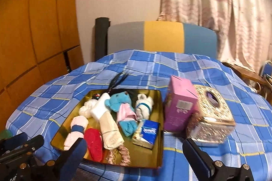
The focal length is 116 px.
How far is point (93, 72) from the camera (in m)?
0.759
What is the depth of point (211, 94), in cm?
28.2
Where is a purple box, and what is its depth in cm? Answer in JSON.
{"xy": [178, 108], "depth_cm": 25.1}
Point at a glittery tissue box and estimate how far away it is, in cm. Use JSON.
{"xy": [212, 117], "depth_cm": 21.0}
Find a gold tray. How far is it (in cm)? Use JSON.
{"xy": [161, 123], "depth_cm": 28.7}
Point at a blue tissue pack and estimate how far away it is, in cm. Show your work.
Position in the image: (147, 132)
Endpoints: (136, 130), (156, 136)
Apparent size = sqrt((156 - 136)^2 + (136 - 130)^2) = 21 px
Real size ≈ 5.3 cm
Distance from the camera = focal length * real size / apparent size = 116 * 5.3 / 21 = 29.3 cm
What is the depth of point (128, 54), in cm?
82.8
